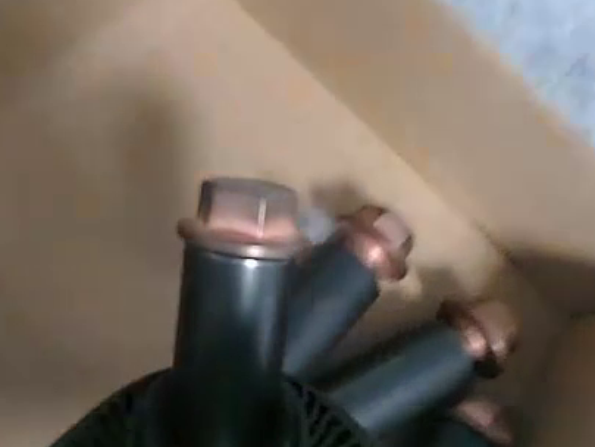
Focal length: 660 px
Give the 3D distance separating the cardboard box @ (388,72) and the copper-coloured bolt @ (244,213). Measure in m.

The segment joining the cardboard box @ (388,72) and the copper-coloured bolt @ (244,213) has a length of 0.070 metres.

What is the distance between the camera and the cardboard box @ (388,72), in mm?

The distance between the lens and the cardboard box @ (388,72) is 163 millimetres.

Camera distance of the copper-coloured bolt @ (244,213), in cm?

Relative to the camera, the copper-coloured bolt @ (244,213) sits at a depth of 10.9 centimetres.

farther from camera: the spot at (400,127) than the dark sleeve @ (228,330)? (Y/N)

Y

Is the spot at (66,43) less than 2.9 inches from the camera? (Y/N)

N

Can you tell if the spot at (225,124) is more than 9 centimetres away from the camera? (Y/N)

Y

